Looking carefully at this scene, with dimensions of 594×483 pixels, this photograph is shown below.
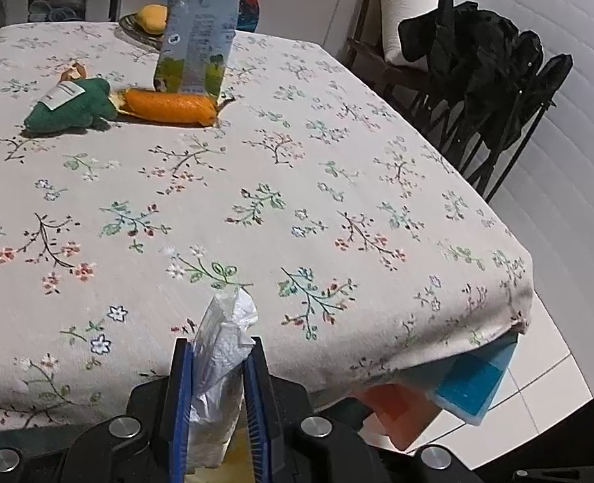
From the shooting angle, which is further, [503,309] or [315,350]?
[503,309]

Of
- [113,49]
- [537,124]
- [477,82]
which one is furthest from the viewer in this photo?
[537,124]

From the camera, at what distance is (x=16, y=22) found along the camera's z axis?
88.9 cm

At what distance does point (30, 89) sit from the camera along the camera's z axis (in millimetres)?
280

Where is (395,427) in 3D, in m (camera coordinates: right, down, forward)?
(0.129, 0.220, 0.436)

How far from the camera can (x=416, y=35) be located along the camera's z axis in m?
1.115

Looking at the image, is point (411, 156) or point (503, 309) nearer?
point (503, 309)

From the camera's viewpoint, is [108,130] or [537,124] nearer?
[108,130]

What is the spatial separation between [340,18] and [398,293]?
149.1cm

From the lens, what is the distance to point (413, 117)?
4.563ft

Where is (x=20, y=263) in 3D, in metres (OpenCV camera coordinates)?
(-0.136, 0.011, 0.163)

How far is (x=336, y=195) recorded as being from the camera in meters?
0.298

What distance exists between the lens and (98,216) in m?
0.205

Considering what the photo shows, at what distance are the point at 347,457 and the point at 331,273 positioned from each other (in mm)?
164

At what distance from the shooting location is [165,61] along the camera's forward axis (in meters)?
0.285

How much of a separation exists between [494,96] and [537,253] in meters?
0.537

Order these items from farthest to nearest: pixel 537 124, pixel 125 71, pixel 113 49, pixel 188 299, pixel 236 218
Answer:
pixel 537 124
pixel 113 49
pixel 125 71
pixel 236 218
pixel 188 299

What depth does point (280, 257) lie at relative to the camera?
0.754 feet

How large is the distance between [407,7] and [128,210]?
1.392 meters

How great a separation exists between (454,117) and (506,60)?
1.430 feet

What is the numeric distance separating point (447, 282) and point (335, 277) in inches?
3.46

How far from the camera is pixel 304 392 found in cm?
9.5

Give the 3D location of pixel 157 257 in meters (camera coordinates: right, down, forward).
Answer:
(-0.072, 0.008, 0.199)
